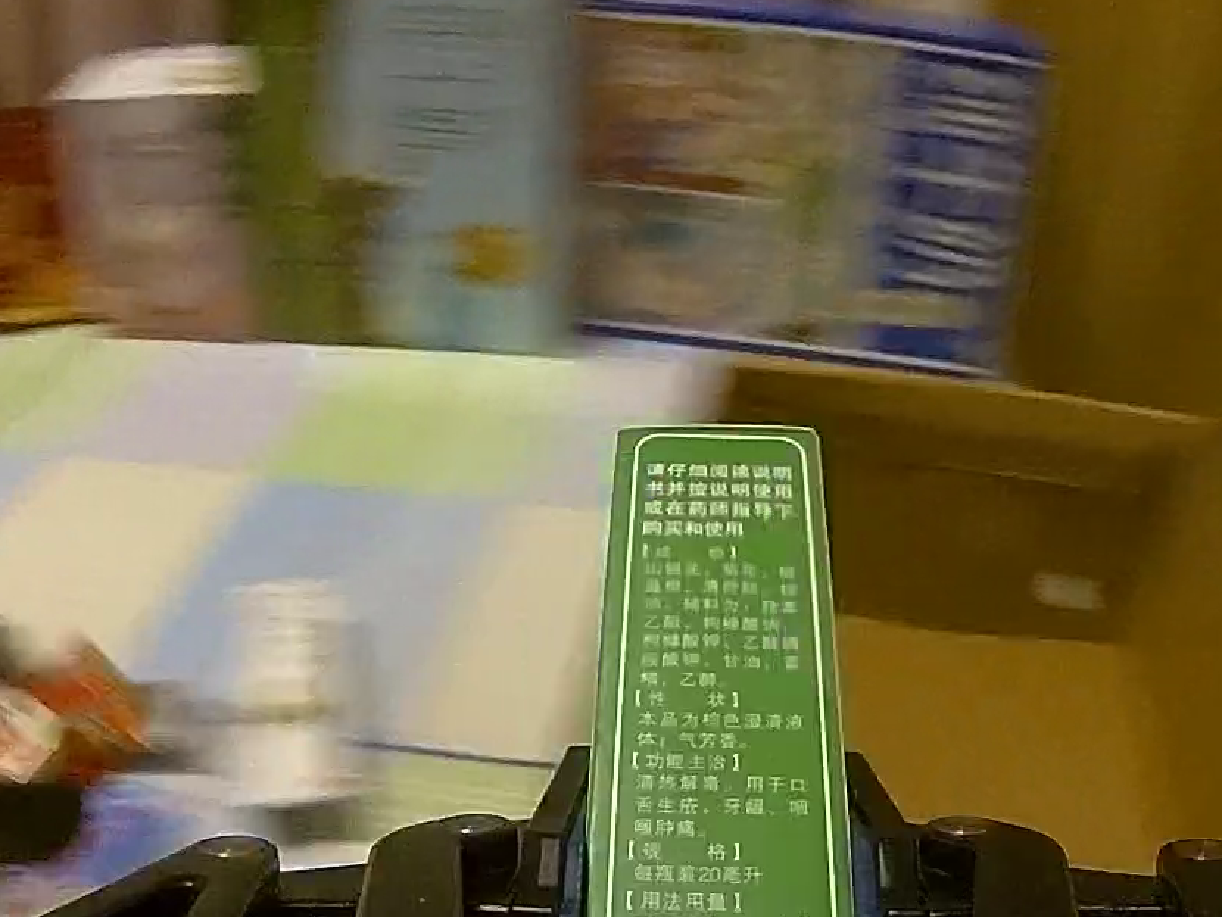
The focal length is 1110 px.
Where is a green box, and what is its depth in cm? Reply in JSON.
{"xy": [719, 867], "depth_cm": 11.0}
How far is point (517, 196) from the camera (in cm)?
64.2
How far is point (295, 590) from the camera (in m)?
0.465
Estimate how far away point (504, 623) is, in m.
0.501
